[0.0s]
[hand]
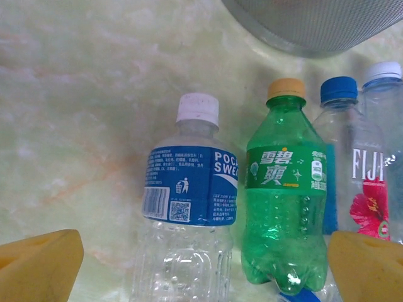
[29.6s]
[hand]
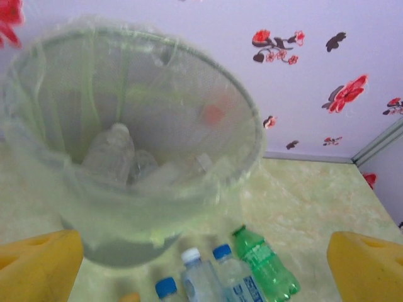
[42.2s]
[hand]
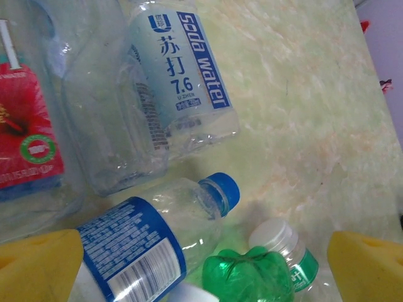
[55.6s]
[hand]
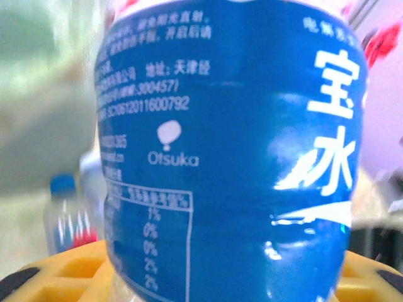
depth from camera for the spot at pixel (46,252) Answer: 30.2cm
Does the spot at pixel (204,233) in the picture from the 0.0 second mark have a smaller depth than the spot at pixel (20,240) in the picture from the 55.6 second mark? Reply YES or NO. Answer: YES
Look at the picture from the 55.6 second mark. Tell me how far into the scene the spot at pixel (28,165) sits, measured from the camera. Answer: 29.4cm
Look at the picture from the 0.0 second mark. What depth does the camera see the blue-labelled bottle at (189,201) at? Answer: 14.2cm
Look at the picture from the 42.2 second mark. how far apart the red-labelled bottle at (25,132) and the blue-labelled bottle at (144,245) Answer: 7.3cm
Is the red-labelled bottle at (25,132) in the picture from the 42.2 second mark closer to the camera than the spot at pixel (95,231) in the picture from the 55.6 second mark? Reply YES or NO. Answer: YES
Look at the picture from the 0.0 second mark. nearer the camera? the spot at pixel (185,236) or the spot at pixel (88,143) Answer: the spot at pixel (185,236)
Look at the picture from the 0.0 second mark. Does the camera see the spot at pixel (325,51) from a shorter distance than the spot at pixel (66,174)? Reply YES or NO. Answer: NO
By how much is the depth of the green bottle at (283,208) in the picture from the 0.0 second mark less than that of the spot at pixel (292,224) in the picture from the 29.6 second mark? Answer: 40.8cm
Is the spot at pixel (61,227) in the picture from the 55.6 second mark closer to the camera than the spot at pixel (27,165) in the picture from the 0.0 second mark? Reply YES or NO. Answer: NO
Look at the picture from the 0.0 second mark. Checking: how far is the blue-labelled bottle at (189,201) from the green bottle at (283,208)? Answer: 7.0cm
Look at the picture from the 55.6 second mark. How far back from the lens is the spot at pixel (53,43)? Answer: 18.6cm
